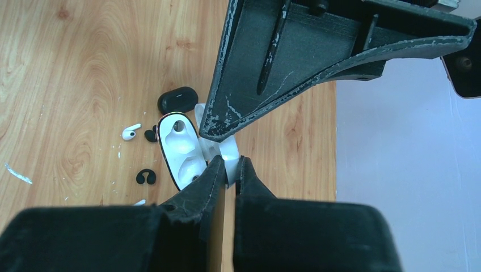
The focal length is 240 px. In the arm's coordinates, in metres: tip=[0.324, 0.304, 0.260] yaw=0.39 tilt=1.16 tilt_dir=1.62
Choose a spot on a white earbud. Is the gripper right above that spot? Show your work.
White earbud: at (127, 133)
Going straight down, the gripper lands at: (131, 170)
Gap right in the picture ≈ -0.009 m
Gap up in the picture ≈ 0.051 m
Picture right, in the arm's axes = (cos(yaw), sin(yaw)) = (cos(0.39), sin(0.39)) = (0.925, 0.380)
Picture up, in the arm's axes = (-sin(yaw), cos(yaw)) = (-0.380, 0.925)
Move = gap right * picture right + gap up * picture up = -0.009 * (0.925, 0.380) + 0.051 * (-0.380, 0.925) = (-0.028, 0.044) m
New position = tip + move = (0.324, 0.304) + (-0.028, 0.044) = (0.296, 0.348) m
Distance to move = sqrt((-0.028)^2 + 0.044^2) = 0.052 m
Lined up (within 0.02 m)? 0.052 >= 0.02, so no
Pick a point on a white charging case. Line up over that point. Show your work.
White charging case: at (189, 150)
Going straight down, the gripper lands at: (131, 170)
Gap right in the picture ≈ -0.020 m (measured parallel to the ground, though from here the point appears right of the landing spot)
Gap up in the picture ≈ 0.008 m
Picture right, in the arm's axes = (cos(yaw), sin(yaw)) = (cos(0.39), sin(0.39)) = (0.925, 0.380)
Picture up, in the arm's axes = (-sin(yaw), cos(yaw)) = (-0.380, 0.925)
Move = gap right * picture right + gap up * picture up = -0.020 * (0.925, 0.380) + 0.008 * (-0.380, 0.925) = (-0.022, 0.000) m
New position = tip + move = (0.324, 0.304) + (-0.022, 0.000) = (0.302, 0.304) m
Distance to move = sqrt((-0.022)^2 + 0.000^2) = 0.022 m
Lined up before the move (within 0.02 m)? 0.022 >= 0.02, so no
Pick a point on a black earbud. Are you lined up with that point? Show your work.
Black earbud: at (151, 177)
Going straight down, the gripper lands at: (131, 170)
Gap right in the picture ≈ 0.024 m
Gap up in the picture ≈ -0.009 m
Picture right, in the arm's axes = (cos(yaw), sin(yaw)) = (cos(0.39), sin(0.39)) = (0.925, 0.380)
Picture up, in the arm's axes = (-sin(yaw), cos(yaw)) = (-0.380, 0.925)
Move = gap right * picture right + gap up * picture up = 0.024 * (0.925, 0.380) + (-0.009) * (-0.380, 0.925) = (0.026, 0.001) m
New position = tip + move = (0.324, 0.304) + (0.026, 0.001) = (0.350, 0.305) m
Distance to move = sqrt(0.026^2 + 0.001^2) = 0.026 m
Lined up (within 0.02 m)? 0.026 >= 0.02, so no
